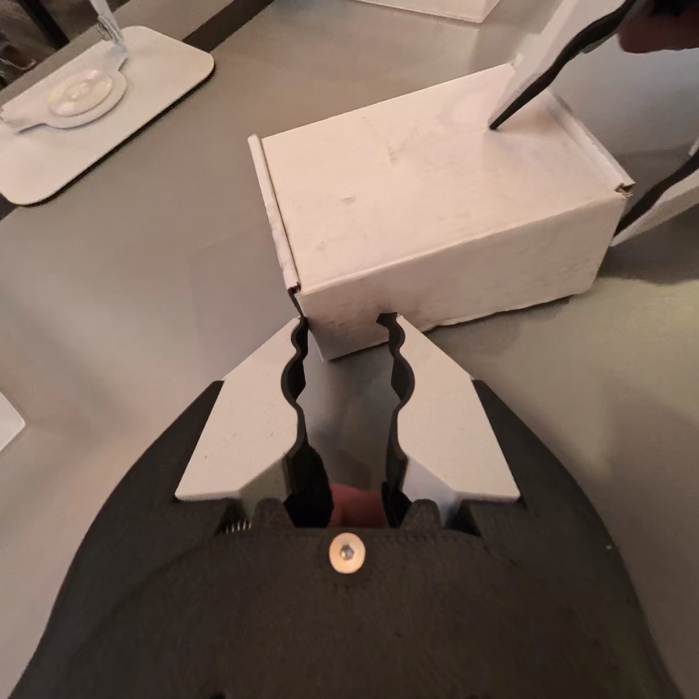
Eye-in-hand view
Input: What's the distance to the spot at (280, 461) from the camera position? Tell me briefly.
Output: It's roughly 6.8 cm from the lens.
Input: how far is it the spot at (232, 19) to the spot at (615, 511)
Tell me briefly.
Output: Looks like 52.8 cm.
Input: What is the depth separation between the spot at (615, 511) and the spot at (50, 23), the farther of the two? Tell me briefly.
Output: I'd say 103.7 cm.
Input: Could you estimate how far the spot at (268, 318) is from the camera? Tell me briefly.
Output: 18.4 cm.
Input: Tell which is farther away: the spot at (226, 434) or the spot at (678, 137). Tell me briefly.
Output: The spot at (678, 137), it's more distant.
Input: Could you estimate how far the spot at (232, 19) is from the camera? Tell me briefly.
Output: That's 31.7 cm.
